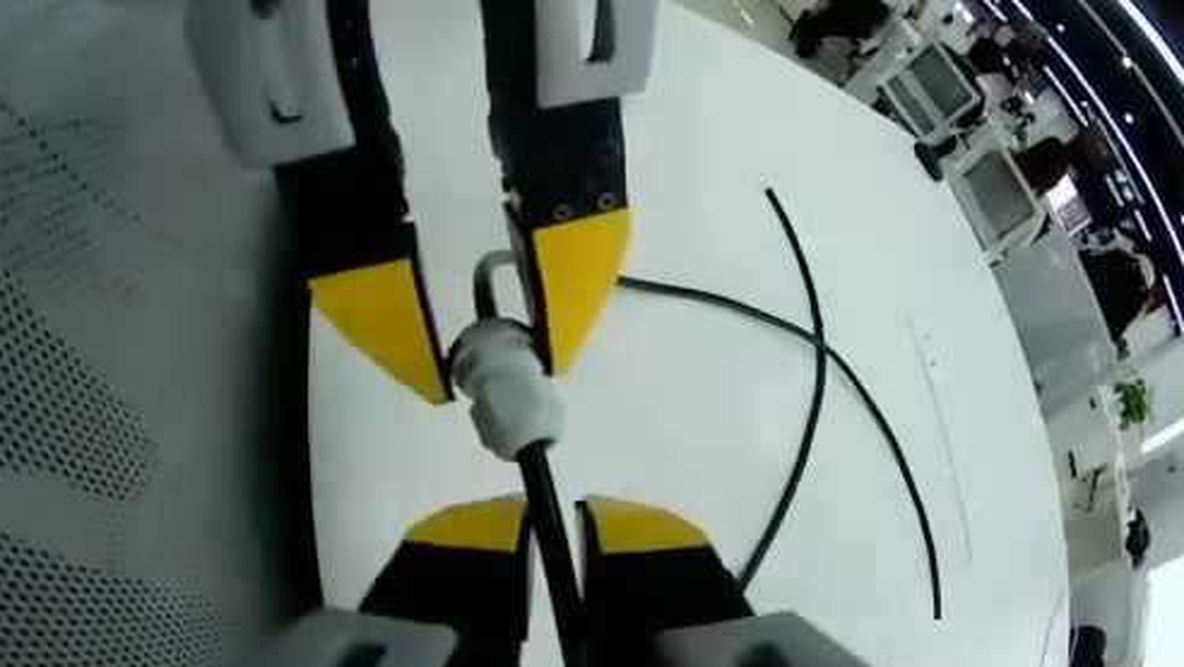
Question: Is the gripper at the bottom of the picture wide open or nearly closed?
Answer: It's nearly closed, with its two jaws close together on either side of a black cable.

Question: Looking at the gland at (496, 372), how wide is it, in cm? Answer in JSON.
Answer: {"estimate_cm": 1.7}

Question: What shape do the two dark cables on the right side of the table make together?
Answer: A curved X shape

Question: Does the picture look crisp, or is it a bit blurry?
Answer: It's a bit soft and blurry, especially in the background.

